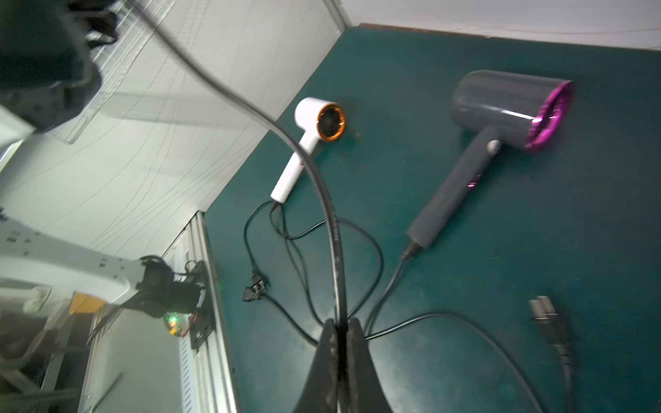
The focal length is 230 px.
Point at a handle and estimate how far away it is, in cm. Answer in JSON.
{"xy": [432, 218], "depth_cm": 30.8}
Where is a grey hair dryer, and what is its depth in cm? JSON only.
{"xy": [510, 106], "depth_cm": 27.9}
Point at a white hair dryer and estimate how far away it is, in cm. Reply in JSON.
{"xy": [317, 115], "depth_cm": 48.4}
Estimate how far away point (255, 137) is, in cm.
75.2
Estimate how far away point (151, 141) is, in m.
0.620
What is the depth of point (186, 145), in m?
0.664
